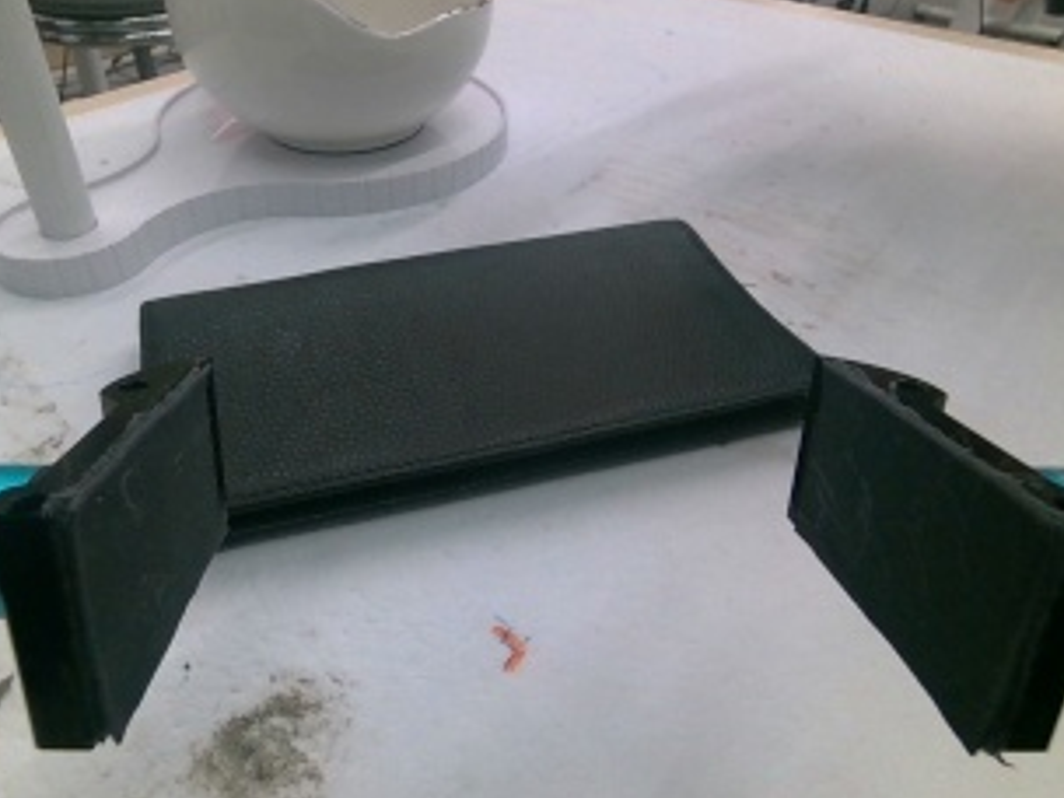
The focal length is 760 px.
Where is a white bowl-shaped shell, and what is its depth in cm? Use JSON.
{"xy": [330, 54], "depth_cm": 27.7}
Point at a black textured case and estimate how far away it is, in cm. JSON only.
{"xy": [439, 376], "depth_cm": 21.2}
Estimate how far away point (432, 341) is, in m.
0.223
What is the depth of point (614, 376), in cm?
21.2
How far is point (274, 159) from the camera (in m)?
0.327
